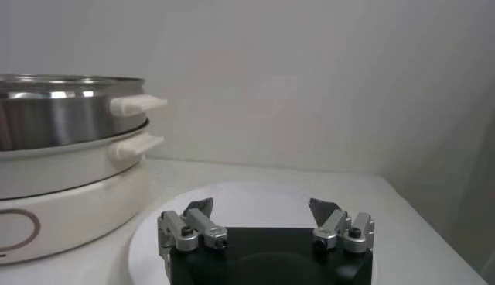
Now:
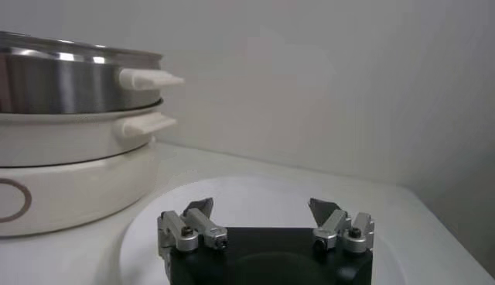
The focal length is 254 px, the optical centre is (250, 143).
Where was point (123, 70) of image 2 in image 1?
[112, 99]
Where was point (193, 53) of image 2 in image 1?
[173, 70]
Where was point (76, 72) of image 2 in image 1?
[68, 107]
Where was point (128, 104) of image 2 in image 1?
[119, 129]
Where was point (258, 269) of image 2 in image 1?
on the gripper
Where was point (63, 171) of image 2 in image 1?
[66, 196]
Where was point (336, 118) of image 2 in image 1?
[312, 117]
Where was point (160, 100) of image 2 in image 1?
[147, 121]
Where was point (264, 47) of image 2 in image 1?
[238, 59]
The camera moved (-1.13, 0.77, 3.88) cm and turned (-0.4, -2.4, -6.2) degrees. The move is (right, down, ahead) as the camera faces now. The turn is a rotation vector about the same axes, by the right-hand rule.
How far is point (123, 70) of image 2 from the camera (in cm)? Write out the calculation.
In image 1: (112, 99)
Lens distortion: small
Without the rotation = (112, 99) rotated by (0.4, 2.4, 6.2) degrees = (131, 84)
Disparity in y = 84 − 70 = 14 px
Pixels from centre = 84 − 143 = -59 px
Depth = (focal length × move down − pixels from centre × move ahead) ÷ disparity = (254 × 0.77 − (-59) × 3.88) ÷ 14 = (195.58 − (-228.92)) ÷ 14 = 424.5 ÷ 14 = 30.3 cm
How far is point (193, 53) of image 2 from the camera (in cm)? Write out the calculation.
In image 1: (173, 70)
Lens distortion: small
Without the rotation = (173, 70) rotated by (0.4, 2.4, 6.2) degrees = (193, 62)
Disparity in y = 62 − 53 = 9 px, too small to triangulate
Depth ≈ 60.0 cm
